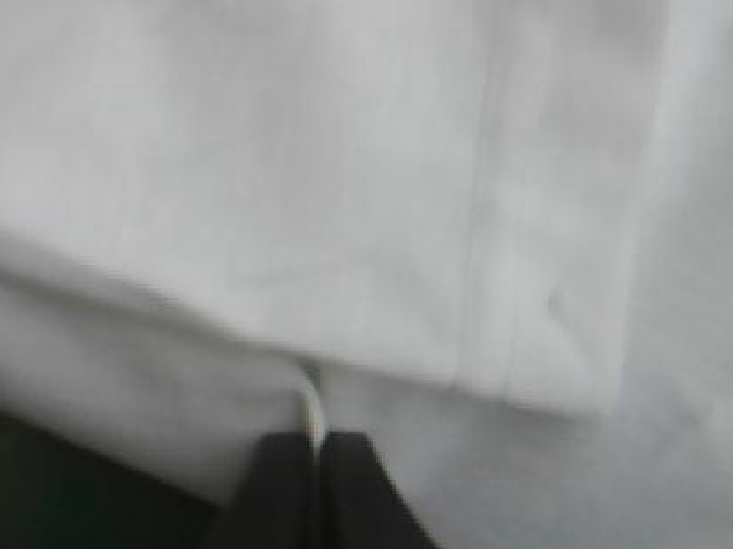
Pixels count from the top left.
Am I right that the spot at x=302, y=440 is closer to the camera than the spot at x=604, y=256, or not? Yes
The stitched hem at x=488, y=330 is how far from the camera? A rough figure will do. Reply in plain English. It's roughly 5 in from the lens.
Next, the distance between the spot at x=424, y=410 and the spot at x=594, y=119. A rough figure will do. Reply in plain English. They're about 2 in apart.
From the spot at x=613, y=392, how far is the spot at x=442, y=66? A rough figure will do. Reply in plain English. About 2 in, straight-line.
